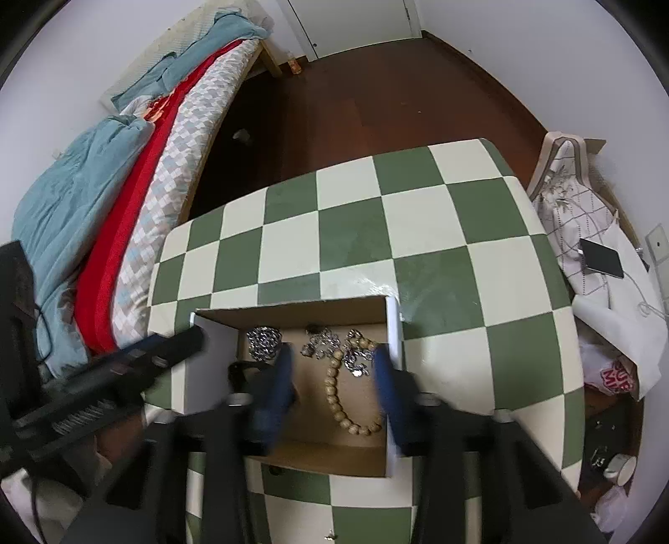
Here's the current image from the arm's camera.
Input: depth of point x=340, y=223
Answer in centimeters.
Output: 27.6 cm
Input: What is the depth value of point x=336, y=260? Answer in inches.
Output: 10.3 in
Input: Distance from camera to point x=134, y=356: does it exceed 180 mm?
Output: No
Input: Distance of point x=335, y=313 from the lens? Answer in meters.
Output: 0.200 m
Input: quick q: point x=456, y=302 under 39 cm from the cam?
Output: Yes
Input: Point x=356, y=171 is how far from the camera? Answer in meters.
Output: 0.295 m
